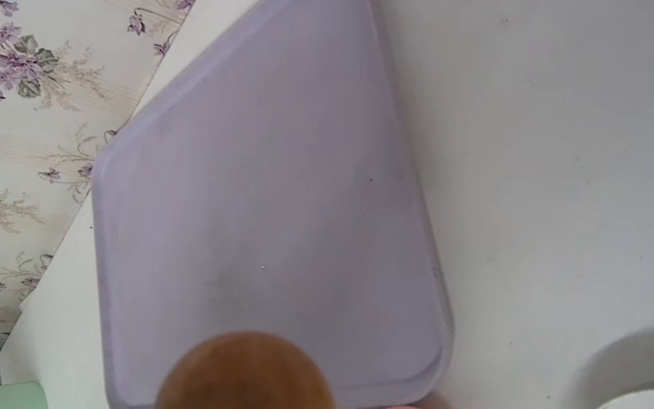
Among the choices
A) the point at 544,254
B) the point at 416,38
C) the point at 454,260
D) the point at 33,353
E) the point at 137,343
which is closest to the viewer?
the point at 544,254

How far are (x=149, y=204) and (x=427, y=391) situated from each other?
31.0 cm

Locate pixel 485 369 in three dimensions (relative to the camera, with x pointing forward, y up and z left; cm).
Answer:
(26.9, -7.7, -7.5)

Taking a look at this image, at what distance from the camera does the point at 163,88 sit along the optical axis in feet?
1.605

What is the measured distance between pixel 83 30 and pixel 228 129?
19.4cm

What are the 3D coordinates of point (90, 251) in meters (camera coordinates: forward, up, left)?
(0.560, -0.051, 0.277)

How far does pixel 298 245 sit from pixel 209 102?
153mm

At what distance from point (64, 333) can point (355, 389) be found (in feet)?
1.462

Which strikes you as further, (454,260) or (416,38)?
(416,38)

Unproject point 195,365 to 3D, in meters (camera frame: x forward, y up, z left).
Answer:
(0.073, -0.022, 0.020)

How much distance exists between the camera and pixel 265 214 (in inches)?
14.76

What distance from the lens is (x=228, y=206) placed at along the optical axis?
1.320 ft

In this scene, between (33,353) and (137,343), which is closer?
(137,343)

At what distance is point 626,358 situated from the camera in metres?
0.235

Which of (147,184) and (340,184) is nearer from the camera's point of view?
(340,184)

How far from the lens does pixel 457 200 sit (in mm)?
286

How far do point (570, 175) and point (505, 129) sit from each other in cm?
3.7

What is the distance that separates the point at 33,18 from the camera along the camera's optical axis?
43.8cm

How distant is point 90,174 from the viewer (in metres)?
0.604

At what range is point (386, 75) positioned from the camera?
1.037ft

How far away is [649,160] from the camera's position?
23.8 cm

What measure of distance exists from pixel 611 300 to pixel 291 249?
0.604ft

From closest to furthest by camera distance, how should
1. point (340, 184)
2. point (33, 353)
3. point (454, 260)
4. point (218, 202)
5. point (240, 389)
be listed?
point (240, 389)
point (454, 260)
point (340, 184)
point (218, 202)
point (33, 353)
